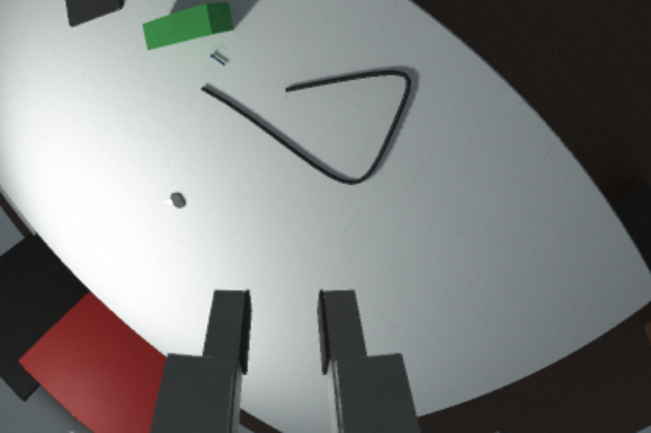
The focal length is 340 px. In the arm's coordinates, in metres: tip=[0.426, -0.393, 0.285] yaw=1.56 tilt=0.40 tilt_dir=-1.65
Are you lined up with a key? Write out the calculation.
Key: at (176, 200)
Going straight down, the gripper lands at: (379, 116)
Error right in the picture ~ -0.297 m
Error up in the picture ~ -0.179 m
Picture right, in the arm's axes = (cos(yaw), sin(yaw)) = (cos(1.56), sin(1.56)) = (0.011, 1.000)
Picture up, in the arm's axes = (-sin(yaw), cos(yaw)) = (-1.000, 0.011)
Move = error right * picture right + error up * picture up = -0.297 * (0.011, 1.000) + (-0.179) * (-1.000, 0.011) = (0.176, -0.299) m
New position = tip + move = (0.426, -0.393) + (0.176, -0.299) = (0.602, -0.692) m
Length of the move = sqrt(0.176**2 + (-0.299)**2) = 0.347 m
Lined up (within 0.02 m)? 0.347 >= 0.02, so no
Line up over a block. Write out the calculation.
Block: at (189, 25)
Going straight down, the gripper lands at: (379, 116)
Error right in the picture ~ -0.203 m
Error up in the picture ~ 0.093 m
Picture right, in the arm's axes = (cos(yaw), sin(yaw)) = (cos(1.56), sin(1.56)) = (0.011, 1.000)
Picture up, in the arm's axes = (-sin(yaw), cos(yaw)) = (-1.000, 0.011)
Move = error right * picture right + error up * picture up = -0.203 * (0.011, 1.000) + 0.093 * (-1.000, 0.011) = (-0.095, -0.202) m
New position = tip + move = (0.426, -0.393) + (-0.095, -0.202) = (0.331, -0.595) m
Length of the move = sqrt((-0.095)**2 + (-0.202)**2) = 0.223 m
Lined up before the move (within 0.02 m)? 0.223 >= 0.02, so no
